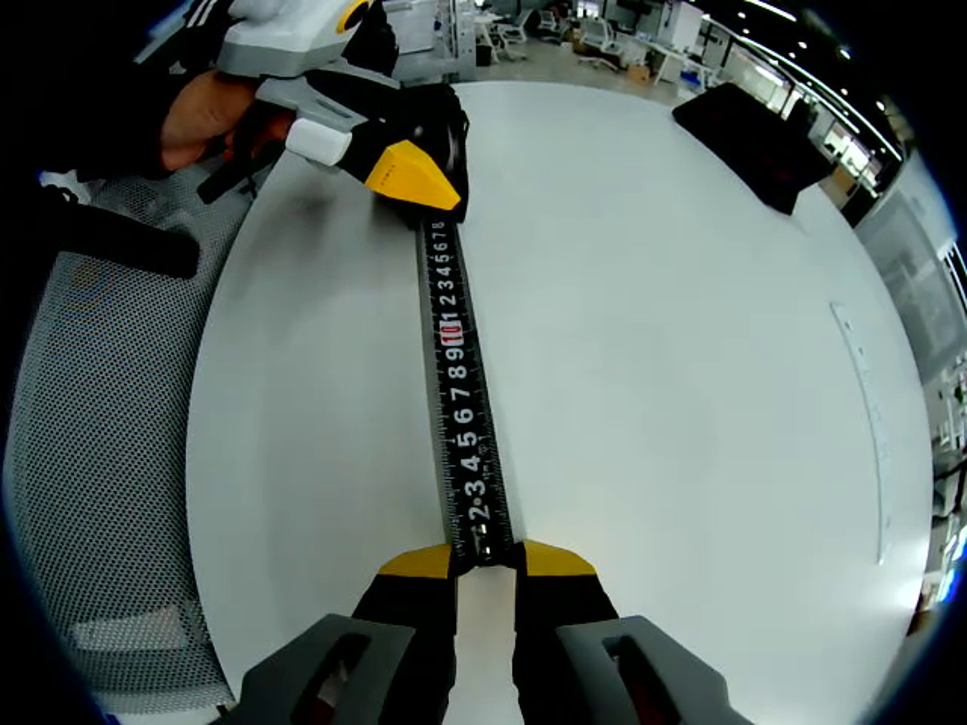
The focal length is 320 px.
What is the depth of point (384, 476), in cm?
13.8
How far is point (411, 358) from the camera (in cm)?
15.8
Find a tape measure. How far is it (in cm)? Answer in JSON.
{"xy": [464, 441], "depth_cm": 12.1}
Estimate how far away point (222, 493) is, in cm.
12.9
